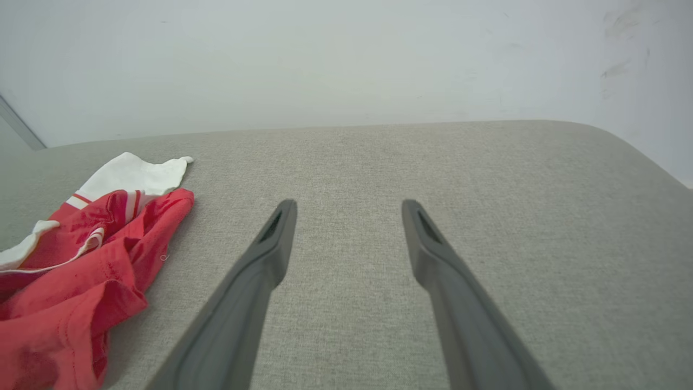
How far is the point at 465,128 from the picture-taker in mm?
386

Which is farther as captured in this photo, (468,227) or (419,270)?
(468,227)

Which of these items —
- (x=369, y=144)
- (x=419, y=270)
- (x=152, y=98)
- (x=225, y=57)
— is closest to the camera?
(x=419, y=270)

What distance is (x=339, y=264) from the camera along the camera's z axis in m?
0.212

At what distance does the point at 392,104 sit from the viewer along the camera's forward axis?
1.808ft

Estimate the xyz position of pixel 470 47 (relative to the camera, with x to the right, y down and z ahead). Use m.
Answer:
(0.228, -0.262, 0.474)

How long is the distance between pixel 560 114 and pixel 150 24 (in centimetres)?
83.7

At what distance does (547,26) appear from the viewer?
442 millimetres

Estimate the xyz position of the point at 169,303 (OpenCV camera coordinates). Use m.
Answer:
(-0.135, 0.086, 0.199)

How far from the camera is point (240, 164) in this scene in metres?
0.339

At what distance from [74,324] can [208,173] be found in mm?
211

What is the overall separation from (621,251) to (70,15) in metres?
0.913

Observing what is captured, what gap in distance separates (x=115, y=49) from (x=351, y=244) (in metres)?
0.660

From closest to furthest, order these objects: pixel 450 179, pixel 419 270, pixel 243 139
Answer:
1. pixel 419 270
2. pixel 450 179
3. pixel 243 139

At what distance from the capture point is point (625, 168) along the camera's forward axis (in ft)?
0.939

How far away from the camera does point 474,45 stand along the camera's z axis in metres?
0.471

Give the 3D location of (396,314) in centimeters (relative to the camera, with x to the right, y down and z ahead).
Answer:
(3.5, 8.4, 18.0)

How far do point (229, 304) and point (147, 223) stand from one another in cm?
23.5

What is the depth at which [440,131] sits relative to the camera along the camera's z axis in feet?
1.244

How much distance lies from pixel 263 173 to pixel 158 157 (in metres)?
0.189

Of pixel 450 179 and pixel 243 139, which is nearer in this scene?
pixel 450 179

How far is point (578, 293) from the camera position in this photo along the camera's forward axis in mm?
181

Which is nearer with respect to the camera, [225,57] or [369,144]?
[369,144]
